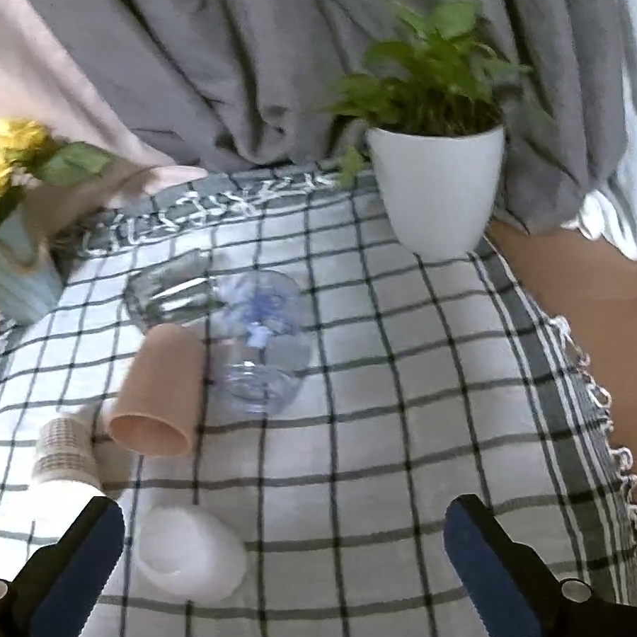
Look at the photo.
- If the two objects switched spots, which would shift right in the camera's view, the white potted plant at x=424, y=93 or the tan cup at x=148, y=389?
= the tan cup
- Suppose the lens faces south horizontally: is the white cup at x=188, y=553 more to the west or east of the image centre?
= east
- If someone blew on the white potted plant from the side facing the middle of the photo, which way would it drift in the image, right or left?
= right
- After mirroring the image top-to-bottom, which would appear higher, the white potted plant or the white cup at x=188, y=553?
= the white cup
